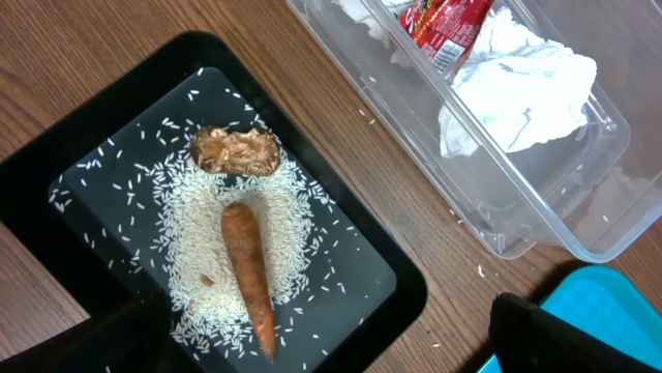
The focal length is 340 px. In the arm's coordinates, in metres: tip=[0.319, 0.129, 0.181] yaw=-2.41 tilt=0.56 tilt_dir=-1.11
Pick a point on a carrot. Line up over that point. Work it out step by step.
Carrot: at (240, 228)
Going straight down, the gripper lands at: (294, 247)
Error right in the image ~ -0.040 m
Error up in the image ~ 0.017 m
Image right, in the arm's axes = (cos(yaw), sin(yaw)) = (cos(-2.41), sin(-2.41)) = (-0.744, -0.668)
Image up, in the arm's axes = (-sin(yaw), cos(yaw)) = (0.668, -0.744)
Move = error right * image right + error up * image up = -0.040 * (-0.744, -0.668) + 0.017 * (0.668, -0.744) = (0.041, 0.014) m
New position = tip + move = (0.319, 0.129) + (0.041, 0.014) = (0.360, 0.143) m
Length of the move = sqrt(0.041**2 + 0.014**2) = 0.043 m
Lined up to begin with (within 0.02 m)? 0.043 >= 0.02, so no
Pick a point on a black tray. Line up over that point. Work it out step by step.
Black tray: at (109, 114)
Going straight down, the gripper lands at: (294, 247)
Error right in the image ~ -0.138 m
Error up in the image ~ 0.098 m
Image right, in the arm's axes = (cos(yaw), sin(yaw)) = (cos(-2.41), sin(-2.41)) = (-0.744, -0.668)
Image up, in the arm's axes = (-sin(yaw), cos(yaw)) = (0.668, -0.744)
Move = error right * image right + error up * image up = -0.138 * (-0.744, -0.668) + 0.098 * (0.668, -0.744) = (0.168, 0.019) m
New position = tip + move = (0.319, 0.129) + (0.168, 0.019) = (0.487, 0.148) m
Length of the move = sqrt(0.168**2 + 0.019**2) = 0.169 m
Lined up to begin with (within 0.02 m)? 0.169 >= 0.02, so no
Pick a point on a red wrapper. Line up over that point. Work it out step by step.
Red wrapper: at (442, 22)
Going straight down, the gripper lands at: (294, 247)
Error right in the image ~ 0.119 m
Error up in the image ~ 0.189 m
Image right, in the arm's axes = (cos(yaw), sin(yaw)) = (cos(-2.41), sin(-2.41)) = (-0.744, -0.668)
Image up, in the arm's axes = (-sin(yaw), cos(yaw)) = (0.668, -0.744)
Move = error right * image right + error up * image up = 0.119 * (-0.744, -0.668) + 0.189 * (0.668, -0.744) = (0.038, -0.220) m
New position = tip + move = (0.319, 0.129) + (0.038, -0.220) = (0.357, -0.091) m
Length of the move = sqrt(0.038**2 + (-0.220)**2) = 0.223 m
Lined up to begin with (within 0.02 m)? 0.223 >= 0.02, so no
